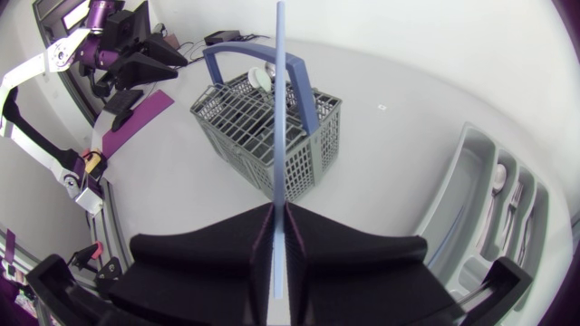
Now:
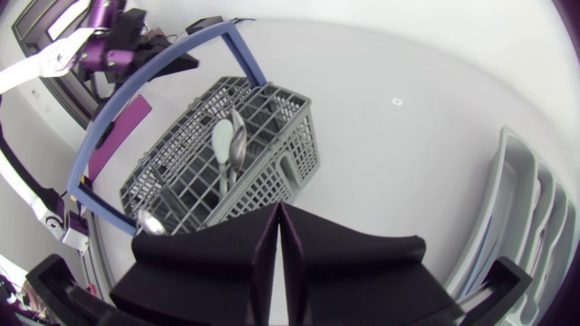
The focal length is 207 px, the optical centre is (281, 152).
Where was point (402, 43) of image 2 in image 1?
[392, 65]
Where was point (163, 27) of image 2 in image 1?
[178, 34]
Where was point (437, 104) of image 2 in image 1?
[414, 110]
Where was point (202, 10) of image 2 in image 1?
[221, 23]
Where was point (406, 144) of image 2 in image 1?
[386, 135]
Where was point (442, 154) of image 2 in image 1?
[415, 143]
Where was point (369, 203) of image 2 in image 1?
[356, 171]
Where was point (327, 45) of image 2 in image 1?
[330, 64]
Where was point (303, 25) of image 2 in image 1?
[311, 46]
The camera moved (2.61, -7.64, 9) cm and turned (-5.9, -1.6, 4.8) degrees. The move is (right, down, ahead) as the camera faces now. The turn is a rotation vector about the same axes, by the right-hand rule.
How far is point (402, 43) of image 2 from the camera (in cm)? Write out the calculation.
Match in image 1: (392, 65)
Lens distortion: too large to triangulate
Estimated depth: about 41.4 cm
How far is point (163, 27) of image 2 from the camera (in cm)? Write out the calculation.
Match in image 1: (178, 34)
Lens distortion: too large to triangulate
Estimated depth: about 152.4 cm
